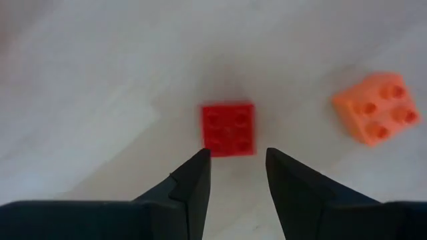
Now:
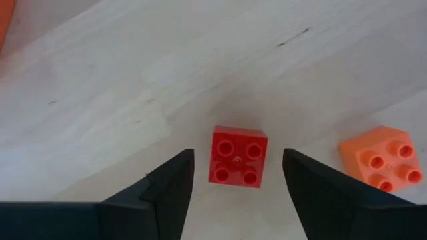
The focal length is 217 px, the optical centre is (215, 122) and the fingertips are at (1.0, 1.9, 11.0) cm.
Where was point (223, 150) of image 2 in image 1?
[211, 124]
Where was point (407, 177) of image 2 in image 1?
[403, 118]
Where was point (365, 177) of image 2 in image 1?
[361, 126]
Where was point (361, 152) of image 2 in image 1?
[354, 102]
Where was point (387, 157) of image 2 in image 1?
[381, 102]
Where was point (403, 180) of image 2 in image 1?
[399, 122]
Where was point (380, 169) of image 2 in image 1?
[375, 115]
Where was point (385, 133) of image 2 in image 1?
[377, 79]
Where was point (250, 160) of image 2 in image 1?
[240, 128]
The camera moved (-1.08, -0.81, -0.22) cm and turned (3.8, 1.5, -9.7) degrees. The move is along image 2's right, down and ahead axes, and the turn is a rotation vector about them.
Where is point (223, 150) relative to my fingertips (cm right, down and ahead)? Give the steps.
In image 1: (211, 124)
Lens distortion: small
Without the rotation = (211, 124) rotated by (-3.8, -1.5, 9.7) degrees = (204, 137)
Disparity in x = 204 − 223 = -19 px
Pixels from centre = 204 − 215 = -11 px
Depth = (focal length × move right − pixels from centre × move ahead) / disparity = (217 × (-1.08) − (-11) × (-0.22)) / (-19) = (-234.36 − 2.42) / (-19) = -236.78 / (-19) = 12.5 cm
Right of the camera = (x − centre x) × depth / focal length = (223 − 215) × 12.5 / 217 = 0.5 cm
Down from the camera = (y − centre y) × depth / focal length = (150 − 122) × 12.5 / 217 = 1.6 cm
Offset = (right, down, depth) − fingertips = (0.5, 1.6, 12.5) − (1.0, 1.9, 11.0) = (-0.5, -0.3, 1.5) cm
Would the fingertips close on that exact spot? maybe
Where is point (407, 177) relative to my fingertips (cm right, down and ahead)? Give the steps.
In image 1: (403, 118)
Lens distortion: small
Without the rotation = (403, 118) rotated by (-3.8, -1.5, 9.7) degrees = (391, 163)
Disparity in x = 391 − 407 = -16 px
Pixels from centre = 391 − 215 = 176 px
Depth = (focal length × move right − pixels from centre × move ahead) / disparity = (217 × (-1.08) − 176 × (-0.22)) / (-16) = (-234.36 − (-38.72)) / (-16) = -195.64 / (-16) = 12.2 cm
Right of the camera ≈ 11.0 cm
Down from the camera ≈ 3.1 cm
Offset = (right, down, depth) − fingertips = (11.0, 3.1, 12.2) − (1.0, 1.9, 11.0) = (10.0, 1.2, 1.2) cm
Would the fingertips close on that exact spot? no
